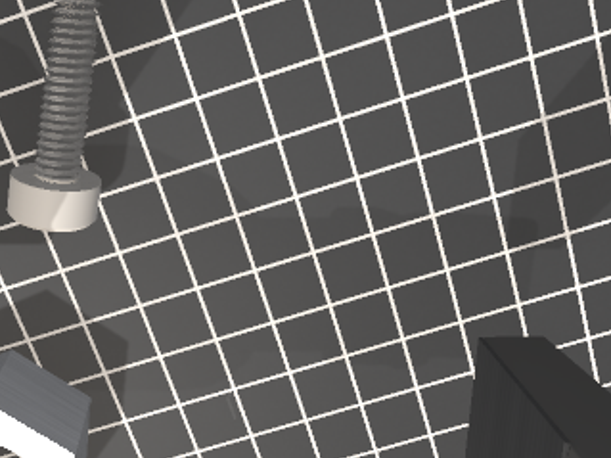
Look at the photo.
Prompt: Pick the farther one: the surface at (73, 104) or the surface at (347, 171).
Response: The surface at (347, 171).

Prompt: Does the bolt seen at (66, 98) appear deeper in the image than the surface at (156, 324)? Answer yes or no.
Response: No.

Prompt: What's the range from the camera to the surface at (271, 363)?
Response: Approx. 13.5 cm.

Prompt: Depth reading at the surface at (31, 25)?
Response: Approx. 10.5 cm.

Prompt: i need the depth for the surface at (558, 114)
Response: Approx. 12.5 cm.

